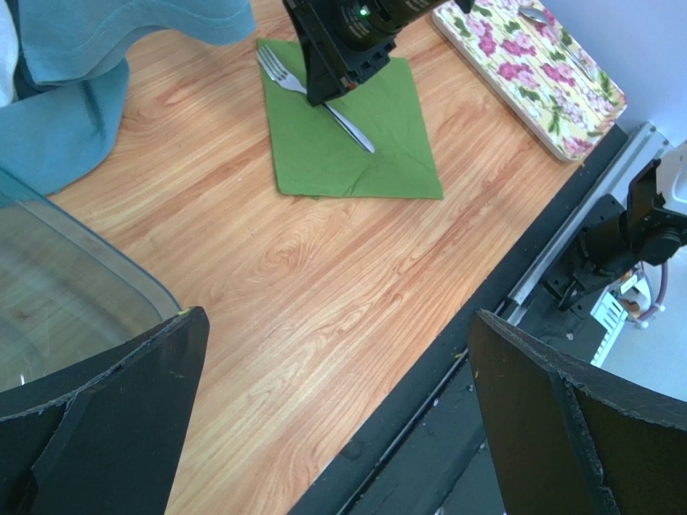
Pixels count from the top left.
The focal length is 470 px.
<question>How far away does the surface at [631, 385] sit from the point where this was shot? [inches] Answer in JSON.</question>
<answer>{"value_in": 3.4}</answer>
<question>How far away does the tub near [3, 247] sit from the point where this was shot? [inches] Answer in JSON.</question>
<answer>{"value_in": 14.3}</answer>
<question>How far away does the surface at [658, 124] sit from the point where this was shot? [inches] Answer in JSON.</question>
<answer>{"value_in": 29.7}</answer>
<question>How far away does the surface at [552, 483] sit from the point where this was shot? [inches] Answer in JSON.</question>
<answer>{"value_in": 3.6}</answer>
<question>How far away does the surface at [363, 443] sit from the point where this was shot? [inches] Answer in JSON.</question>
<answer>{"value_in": 16.4}</answer>
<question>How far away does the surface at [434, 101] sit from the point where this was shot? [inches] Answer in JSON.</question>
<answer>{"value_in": 23.4}</answer>
